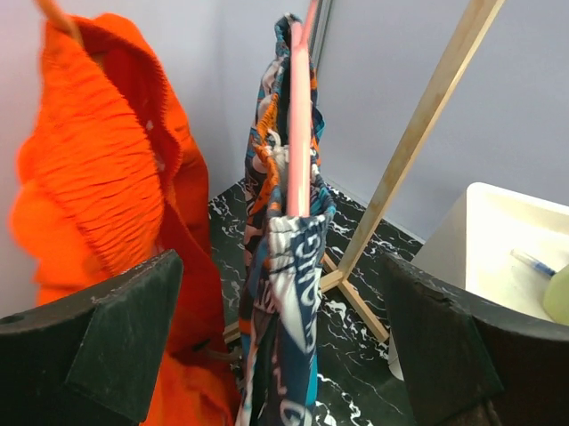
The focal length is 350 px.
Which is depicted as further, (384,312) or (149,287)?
(384,312)

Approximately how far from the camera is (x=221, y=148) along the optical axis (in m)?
0.696

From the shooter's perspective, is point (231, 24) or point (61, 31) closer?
point (61, 31)

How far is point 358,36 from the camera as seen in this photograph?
664 mm

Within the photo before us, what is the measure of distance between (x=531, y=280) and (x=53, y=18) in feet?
1.716

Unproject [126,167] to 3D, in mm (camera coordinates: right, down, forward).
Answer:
(-68, -19, 148)

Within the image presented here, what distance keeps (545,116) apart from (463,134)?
0.126m

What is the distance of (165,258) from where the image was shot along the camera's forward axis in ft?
0.437

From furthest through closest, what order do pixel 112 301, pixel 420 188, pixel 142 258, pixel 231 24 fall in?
pixel 420 188
pixel 231 24
pixel 142 258
pixel 112 301

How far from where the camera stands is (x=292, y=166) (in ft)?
0.572

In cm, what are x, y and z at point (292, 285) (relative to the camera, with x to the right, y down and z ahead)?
(0.4, 3.3, 15.7)

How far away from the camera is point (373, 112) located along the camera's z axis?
73.2 cm

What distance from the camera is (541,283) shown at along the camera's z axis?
428 mm

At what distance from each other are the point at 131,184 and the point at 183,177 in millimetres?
201

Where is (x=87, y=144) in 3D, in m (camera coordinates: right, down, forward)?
(-0.080, -0.028, 0.141)

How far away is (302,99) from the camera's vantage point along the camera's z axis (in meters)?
0.193

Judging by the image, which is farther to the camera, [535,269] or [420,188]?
[420,188]

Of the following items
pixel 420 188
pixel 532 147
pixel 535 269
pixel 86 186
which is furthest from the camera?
pixel 420 188

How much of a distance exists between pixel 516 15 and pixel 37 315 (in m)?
0.658

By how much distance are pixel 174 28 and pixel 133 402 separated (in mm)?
473

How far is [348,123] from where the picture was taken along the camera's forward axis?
78.6cm

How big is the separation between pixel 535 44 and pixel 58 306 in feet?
2.157

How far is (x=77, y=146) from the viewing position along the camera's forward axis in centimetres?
13.9
